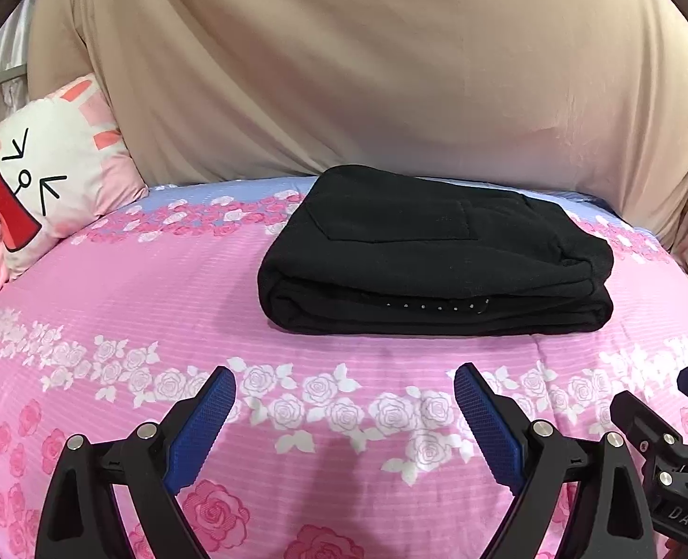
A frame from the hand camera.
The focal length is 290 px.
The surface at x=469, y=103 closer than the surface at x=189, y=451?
no
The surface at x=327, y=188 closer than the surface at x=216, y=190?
yes
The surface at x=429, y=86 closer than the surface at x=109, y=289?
no
